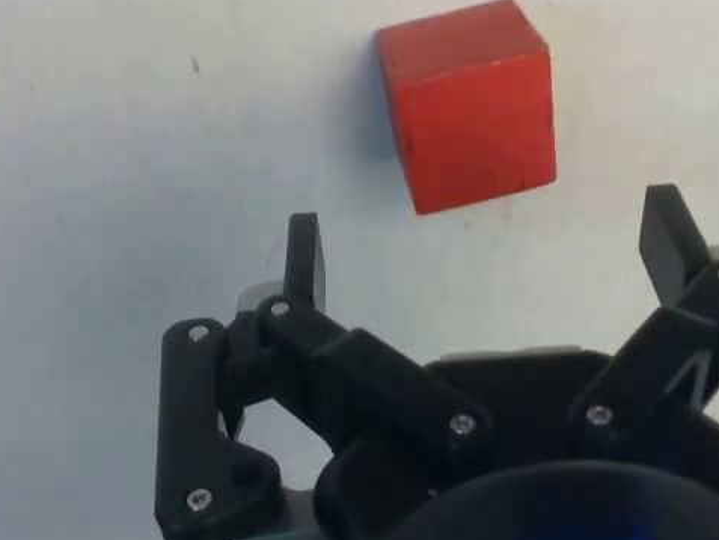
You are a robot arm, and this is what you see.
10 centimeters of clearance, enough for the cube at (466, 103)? Yep.
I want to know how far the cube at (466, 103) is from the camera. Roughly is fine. It's 29 centimeters away.
